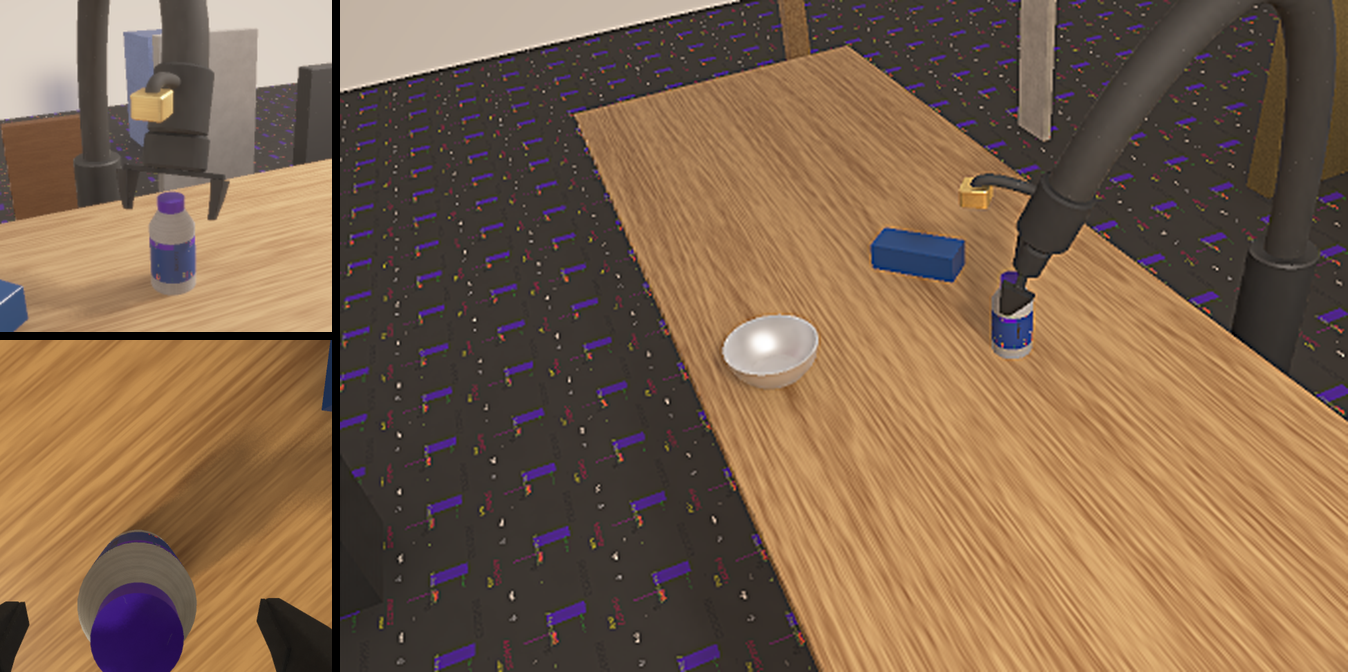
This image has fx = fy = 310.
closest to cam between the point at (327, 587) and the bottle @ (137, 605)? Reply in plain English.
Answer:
The bottle @ (137, 605) is closer to the camera.
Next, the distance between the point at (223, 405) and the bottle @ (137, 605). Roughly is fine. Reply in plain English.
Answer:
~16 centimetres
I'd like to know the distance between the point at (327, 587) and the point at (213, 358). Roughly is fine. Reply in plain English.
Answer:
Close to 17 centimetres.
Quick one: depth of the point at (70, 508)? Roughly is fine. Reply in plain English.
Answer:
It's 20 centimetres away.
